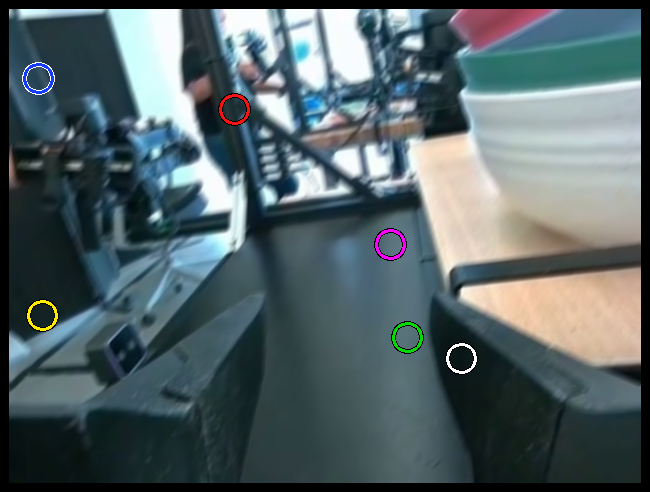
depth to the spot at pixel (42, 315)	114.1 inches.
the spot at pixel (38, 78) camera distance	104.8 inches.
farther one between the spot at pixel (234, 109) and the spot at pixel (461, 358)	The spot at pixel (234, 109).
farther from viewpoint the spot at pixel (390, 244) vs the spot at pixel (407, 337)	The spot at pixel (390, 244).
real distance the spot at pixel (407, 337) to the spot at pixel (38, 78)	124.0 inches.
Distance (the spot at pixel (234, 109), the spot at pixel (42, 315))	112.6 inches.
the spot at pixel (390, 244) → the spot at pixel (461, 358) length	22.9 inches.
